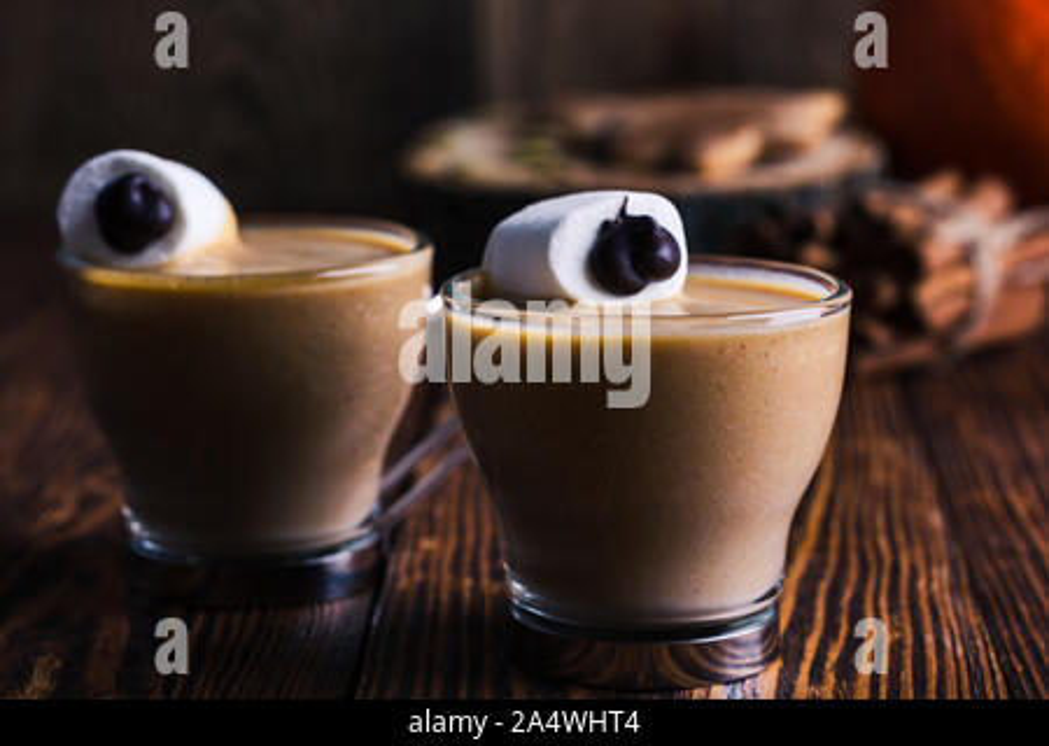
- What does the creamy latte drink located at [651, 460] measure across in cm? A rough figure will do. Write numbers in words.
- Six centimetres
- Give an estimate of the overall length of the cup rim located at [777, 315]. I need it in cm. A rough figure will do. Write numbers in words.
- Seven centimetres
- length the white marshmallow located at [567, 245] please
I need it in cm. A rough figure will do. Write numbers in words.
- Four centimetres
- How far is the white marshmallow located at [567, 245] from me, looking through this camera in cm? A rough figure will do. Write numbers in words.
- Forty-two centimetres
